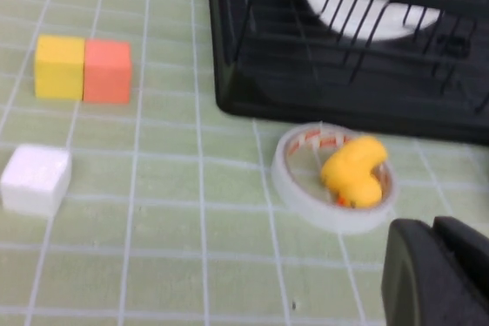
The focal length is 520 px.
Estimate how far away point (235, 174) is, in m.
0.411
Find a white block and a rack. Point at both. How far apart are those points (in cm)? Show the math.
White block: pixel (37, 173), depth ≈ 33.8 cm
Rack: pixel (432, 82), depth ≈ 51.1 cm
Difference in the image plane ≈ 32.8 cm
Depth difference = 51.1 − 33.8 = 17.3 cm
Distance = √(difference in the image plane² + depth difference²) = √(32.8² + 17.3²) = 37.1 cm
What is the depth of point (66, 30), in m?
0.524
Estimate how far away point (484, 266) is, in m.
0.089
